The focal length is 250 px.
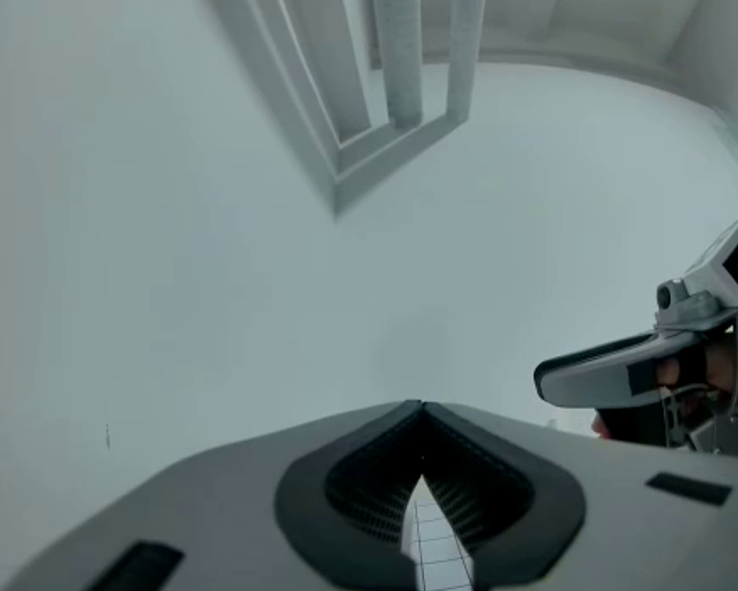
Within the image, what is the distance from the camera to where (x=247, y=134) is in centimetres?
40.5

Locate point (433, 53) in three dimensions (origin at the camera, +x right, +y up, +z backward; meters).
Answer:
(0.338, 1.563, -1.203)

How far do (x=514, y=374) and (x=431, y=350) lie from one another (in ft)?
0.773

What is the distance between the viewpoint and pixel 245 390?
36.8 cm

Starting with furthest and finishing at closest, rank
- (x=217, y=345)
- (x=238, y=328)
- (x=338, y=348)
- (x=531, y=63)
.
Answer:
1. (x=531, y=63)
2. (x=338, y=348)
3. (x=238, y=328)
4. (x=217, y=345)

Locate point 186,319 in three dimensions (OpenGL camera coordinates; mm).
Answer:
(-220, -31, -285)

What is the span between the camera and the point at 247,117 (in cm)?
39.9

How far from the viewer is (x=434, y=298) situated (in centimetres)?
70.0

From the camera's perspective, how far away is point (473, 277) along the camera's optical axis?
0.686 metres

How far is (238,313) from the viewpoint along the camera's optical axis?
1.255 feet

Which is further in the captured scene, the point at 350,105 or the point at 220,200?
the point at 350,105

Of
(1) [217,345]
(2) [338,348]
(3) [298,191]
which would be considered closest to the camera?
(1) [217,345]

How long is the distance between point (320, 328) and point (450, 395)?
1.256 ft

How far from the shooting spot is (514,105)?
32.38 inches

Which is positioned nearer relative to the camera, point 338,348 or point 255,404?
point 255,404

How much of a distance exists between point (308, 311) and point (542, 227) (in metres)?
0.738

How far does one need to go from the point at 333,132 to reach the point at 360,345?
78.8 centimetres

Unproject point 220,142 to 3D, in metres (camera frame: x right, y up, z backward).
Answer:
(-0.239, 0.229, -0.341)

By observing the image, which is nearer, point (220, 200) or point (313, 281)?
point (220, 200)

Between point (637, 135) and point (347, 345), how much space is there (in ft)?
5.128

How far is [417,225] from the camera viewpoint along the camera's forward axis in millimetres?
770

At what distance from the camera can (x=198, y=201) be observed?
0.310 metres

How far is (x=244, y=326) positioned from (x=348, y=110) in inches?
35.14
